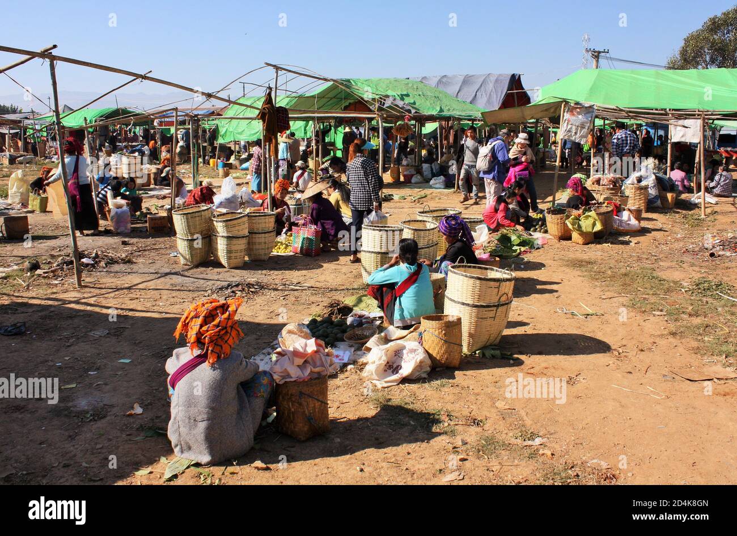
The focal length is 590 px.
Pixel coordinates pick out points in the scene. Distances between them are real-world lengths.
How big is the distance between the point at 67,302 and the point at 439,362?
493 cm

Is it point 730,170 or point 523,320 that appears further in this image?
point 730,170

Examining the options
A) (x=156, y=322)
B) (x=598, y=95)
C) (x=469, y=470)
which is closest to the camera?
(x=469, y=470)

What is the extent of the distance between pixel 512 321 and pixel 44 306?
5.66m

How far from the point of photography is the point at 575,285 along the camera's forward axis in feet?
26.7

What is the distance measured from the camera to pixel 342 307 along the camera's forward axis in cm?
681

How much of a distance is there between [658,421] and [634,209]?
333 inches

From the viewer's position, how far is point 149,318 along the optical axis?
6.89m

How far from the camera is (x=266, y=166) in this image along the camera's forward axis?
35.7 feet

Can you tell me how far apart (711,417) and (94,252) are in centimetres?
885

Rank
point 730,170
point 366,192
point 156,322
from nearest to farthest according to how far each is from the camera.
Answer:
point 156,322 → point 366,192 → point 730,170

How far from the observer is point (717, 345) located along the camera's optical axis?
232 inches

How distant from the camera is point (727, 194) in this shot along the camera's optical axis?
15695 mm

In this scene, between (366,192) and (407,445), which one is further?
(366,192)

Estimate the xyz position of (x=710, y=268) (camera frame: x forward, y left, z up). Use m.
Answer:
(8.88, -5.14, -0.01)

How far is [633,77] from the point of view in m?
18.9

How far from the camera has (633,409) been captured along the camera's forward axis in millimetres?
4637

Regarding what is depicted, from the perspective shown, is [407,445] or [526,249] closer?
[407,445]

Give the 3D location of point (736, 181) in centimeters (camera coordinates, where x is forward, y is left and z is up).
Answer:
(1966, -1226, 288)

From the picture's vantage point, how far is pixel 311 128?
24078 mm

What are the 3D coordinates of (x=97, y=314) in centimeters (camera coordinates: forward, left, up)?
(700, 322, -55)

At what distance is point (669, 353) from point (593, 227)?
5173 mm

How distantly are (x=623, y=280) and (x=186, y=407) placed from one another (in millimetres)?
6640
